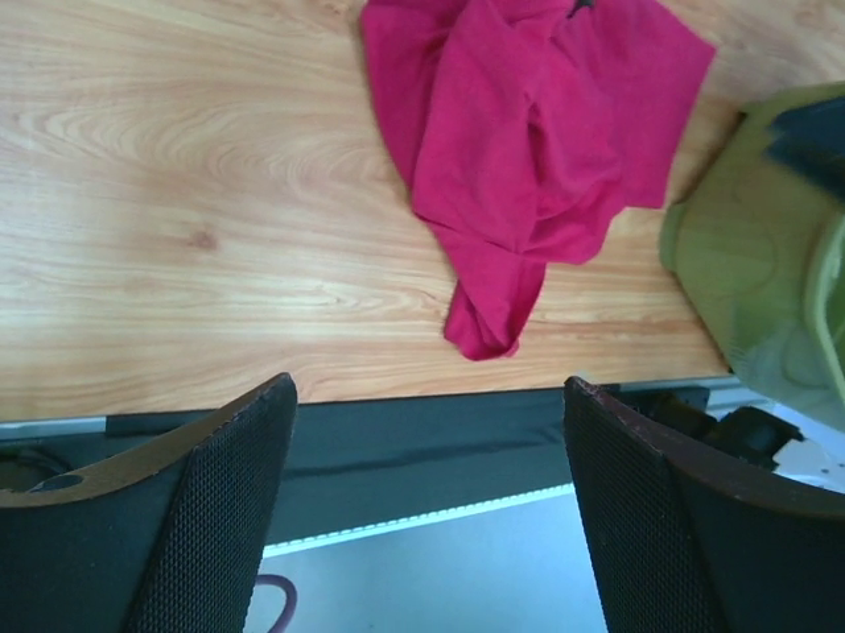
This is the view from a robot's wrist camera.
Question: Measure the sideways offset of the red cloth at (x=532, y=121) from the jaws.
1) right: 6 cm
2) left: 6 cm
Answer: 1

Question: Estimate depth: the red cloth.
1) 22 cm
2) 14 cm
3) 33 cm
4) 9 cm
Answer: 3

